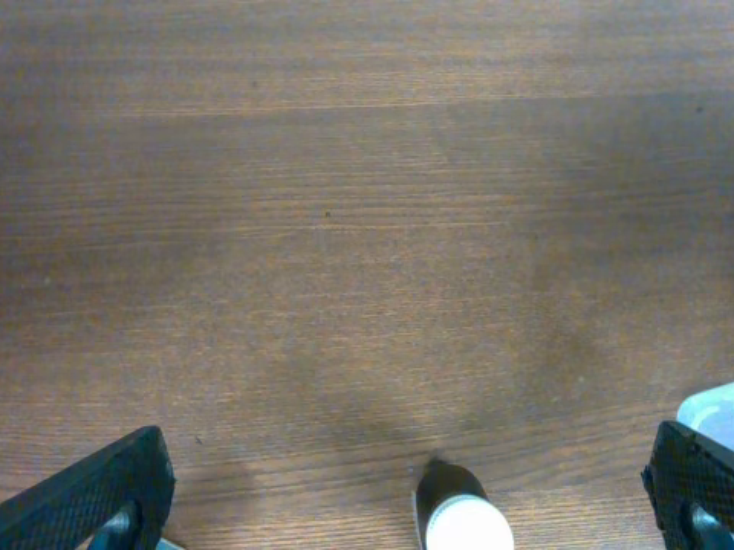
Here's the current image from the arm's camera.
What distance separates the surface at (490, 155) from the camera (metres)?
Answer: 0.360 m.
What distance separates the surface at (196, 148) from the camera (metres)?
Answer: 0.378 m.
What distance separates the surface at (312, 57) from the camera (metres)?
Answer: 0.404 m.
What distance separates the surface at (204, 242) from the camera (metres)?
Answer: 0.348 m.
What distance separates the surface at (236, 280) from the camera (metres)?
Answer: 0.336 m.
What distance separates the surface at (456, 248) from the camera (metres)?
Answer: 0.334 m.
